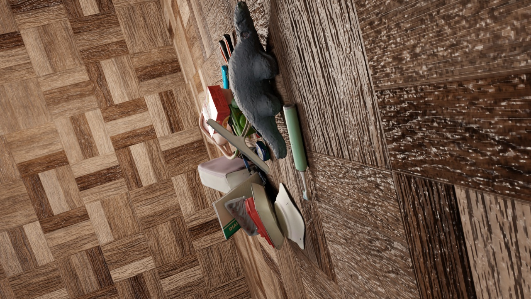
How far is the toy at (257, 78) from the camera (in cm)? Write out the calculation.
Opposite edges: (241, 1), (284, 158)
Actual span across the view ≈ 36.7 cm
Span in pixels = √((284 − 241)² + (158 − 1)²) = 163 px
Focal length ≈ 380 px
Depth = focal length × actual span ÷ span in pixels = 380 × 36.7 ÷ 163 = 85.6 cm
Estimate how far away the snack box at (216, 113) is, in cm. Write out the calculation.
Opposite edges: (208, 86), (215, 132)
Actual span across the view ≈ 14.8 cm
Span in pixels = √((215 − 208)² + (132 − 86)²) = 47 px
Depth = focal length × actual span ÷ span in pixels = 380 × 14.8 ÷ 47 = 119.7 cm
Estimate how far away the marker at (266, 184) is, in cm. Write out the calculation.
Opposite edges: (255, 166), (273, 203)
Actual span across the view ≈ 13.3 cm
Span in pixels = √((273 − 255)² + (203 − 166)²) = 41 px
Depth = focal length × actual span ÷ span in pixels = 380 × 13.3 ÷ 41 = 123.3 cm
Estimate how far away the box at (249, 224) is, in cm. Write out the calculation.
Opposite edges: (249, 197), (272, 246)
Actual span across the view ≈ 17.2 cm
Span in pixels = √((272 − 249)² + (246 − 197)²) = 54 px
Depth = focal length × actual span ÷ span in pixels = 380 × 17.2 ÷ 54 = 121.0 cm
